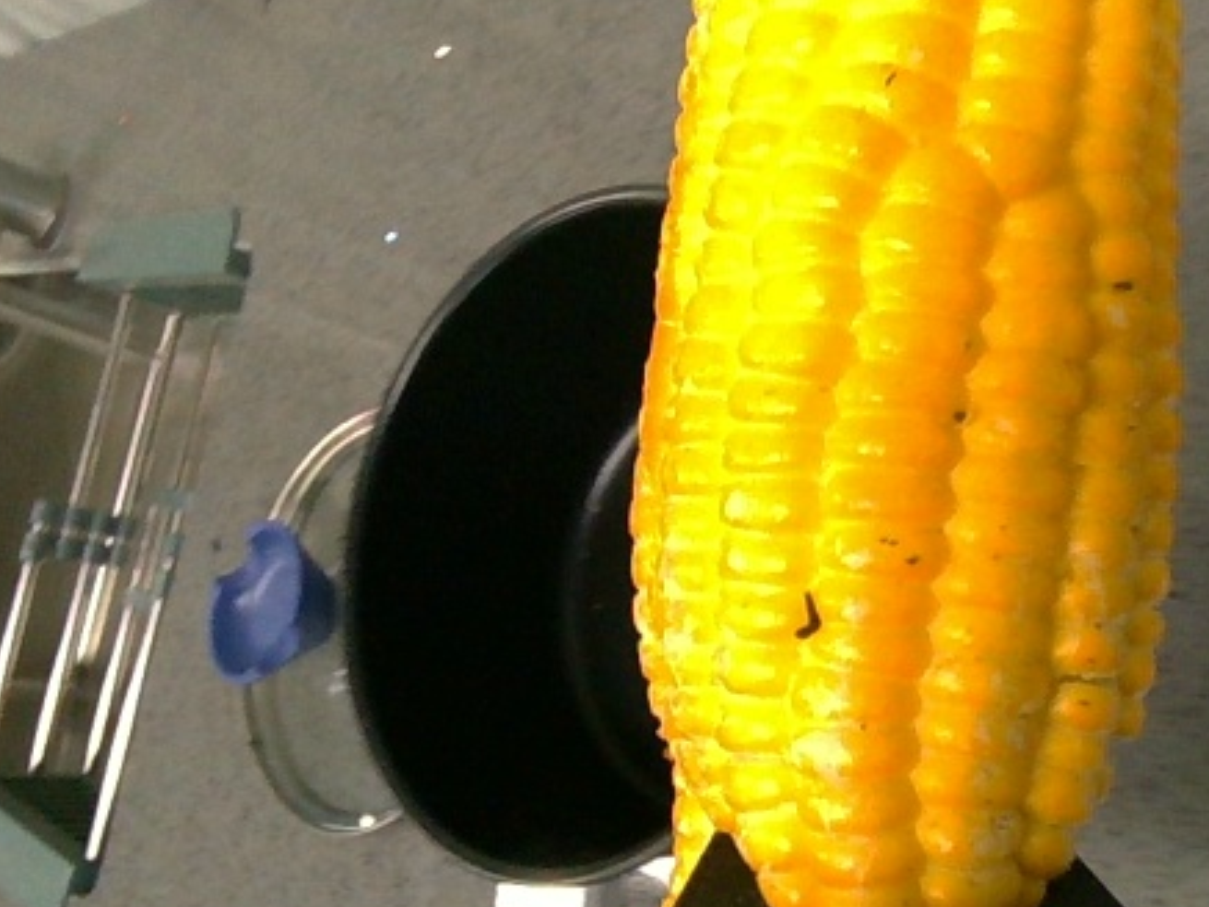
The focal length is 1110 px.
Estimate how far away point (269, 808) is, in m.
0.462
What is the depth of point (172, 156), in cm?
64.4
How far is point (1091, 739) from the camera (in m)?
0.079
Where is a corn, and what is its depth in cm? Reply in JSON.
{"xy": [908, 460], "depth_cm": 7.7}
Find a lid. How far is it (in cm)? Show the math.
Position in the image: (305, 736)
Edge pixels: (290, 476), (314, 824)
Apparent size = √((314 - 290)² + (824 - 476)²) = 349 px
Physical size ≈ 15.3 cm
Distance from the camera = focal length × physical size / apparent size = 1110 × 15.3 / 349 = 48.7 cm
